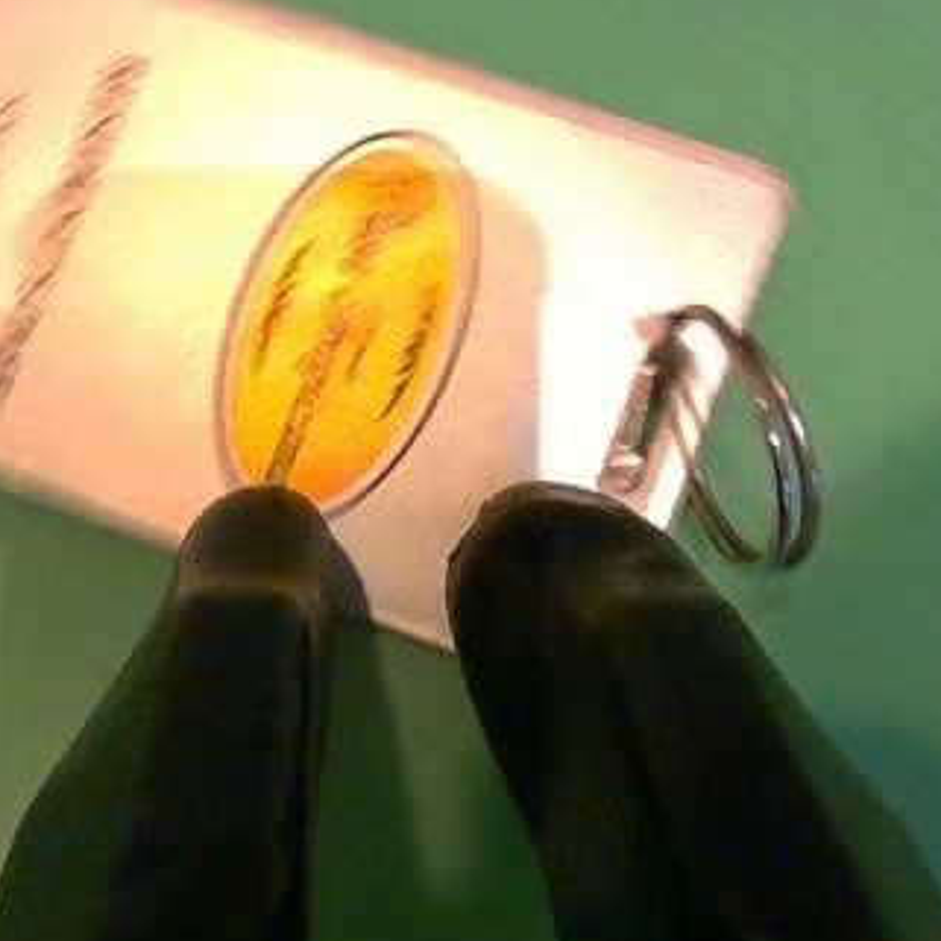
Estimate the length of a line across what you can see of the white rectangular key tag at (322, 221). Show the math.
Physical span ≈ 4.6 cm
Edges: (224, 492), (386, 48)
Apparent span = sqrt((386 - 224)^2 + (492 - 48)^2) = 473 px
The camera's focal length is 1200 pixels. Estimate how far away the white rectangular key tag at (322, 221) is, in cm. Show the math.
Distance from the camera = focal length * physical span / apparent span = 1200 * 4.6 / 473 = 11.7 cm
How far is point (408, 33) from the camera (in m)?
0.12
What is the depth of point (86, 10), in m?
0.12
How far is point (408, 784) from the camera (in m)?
0.10
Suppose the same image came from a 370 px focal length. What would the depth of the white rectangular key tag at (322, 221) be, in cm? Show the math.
Distance from the camera = focal length * physical span / apparent span = 370 * 4.6 / 473 = 3.6 cm
